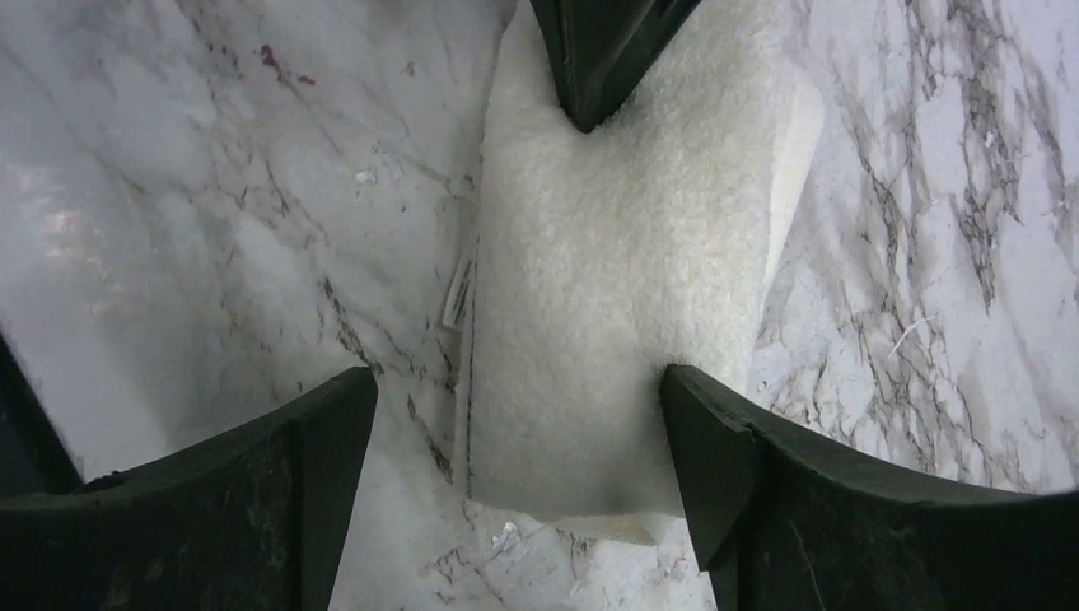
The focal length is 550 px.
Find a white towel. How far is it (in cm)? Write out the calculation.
Position in the image: (631, 241)
Edge pixels: (477, 238), (770, 281)
Size in pixels = sqrt((770 - 477)^2 + (281 - 238)^2) = 296 px
Actual size: about 8.0 cm
Distance = focal length * actual size / size in pixels = 550 * 8.0 / 296 = 14.9 cm
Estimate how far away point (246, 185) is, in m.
0.14
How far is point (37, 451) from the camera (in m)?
0.12
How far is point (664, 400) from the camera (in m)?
0.14
